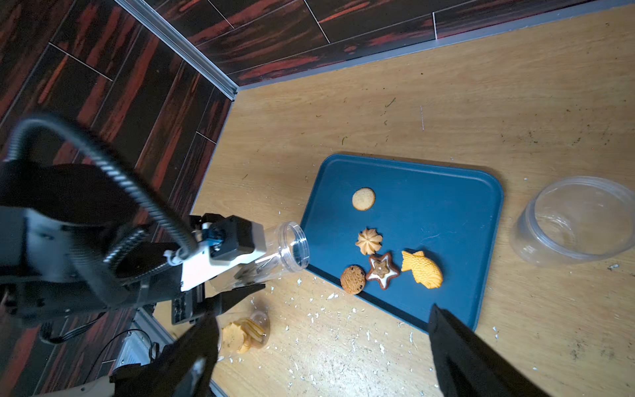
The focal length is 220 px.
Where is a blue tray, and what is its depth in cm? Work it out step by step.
Pixel: (435, 211)
Edge pixels: (302, 220), (490, 259)
Size in pixels = √((490 - 302)² + (259 - 220)²) = 192 px
Real size ≈ 30.7 cm
Distance from the camera = focal length · real size / size in pixels = 220 · 30.7 / 192 = 35.2 cm
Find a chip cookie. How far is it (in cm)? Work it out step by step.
Pixel: (354, 276)
Edge pixels: (344, 289), (363, 270)
Size in pixels = √((363 - 344)² + (289 - 270)²) = 27 px
Real size ≈ 4.2 cm
Distance from the camera = focal length · real size / size in pixels = 220 · 4.2 / 27 = 34.2 cm
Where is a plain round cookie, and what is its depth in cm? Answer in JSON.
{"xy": [364, 195], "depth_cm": 39.7}
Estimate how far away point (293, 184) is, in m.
0.51
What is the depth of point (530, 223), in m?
0.20
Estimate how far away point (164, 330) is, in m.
0.58
